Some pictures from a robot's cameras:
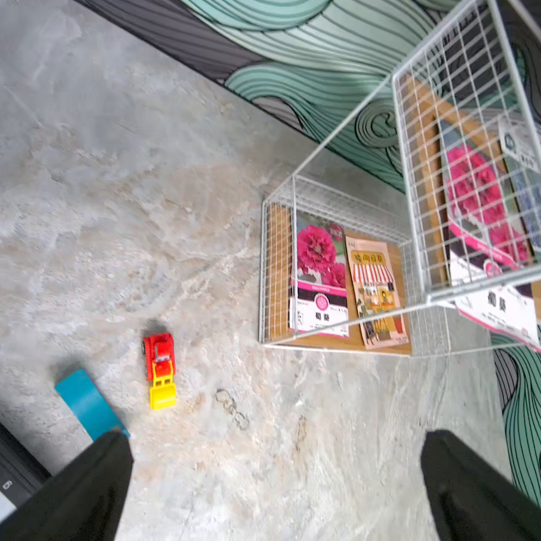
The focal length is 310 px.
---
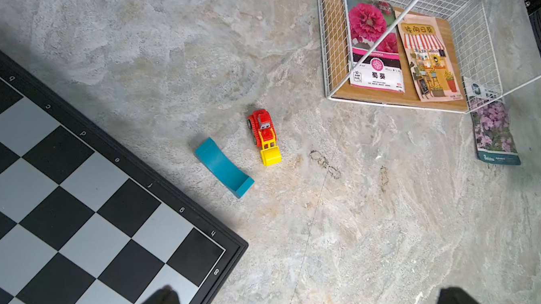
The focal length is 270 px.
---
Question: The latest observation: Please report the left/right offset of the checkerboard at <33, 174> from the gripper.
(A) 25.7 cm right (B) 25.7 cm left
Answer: (B) 25.7 cm left

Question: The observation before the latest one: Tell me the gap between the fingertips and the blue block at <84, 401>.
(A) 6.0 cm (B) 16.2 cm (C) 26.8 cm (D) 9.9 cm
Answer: (C) 26.8 cm

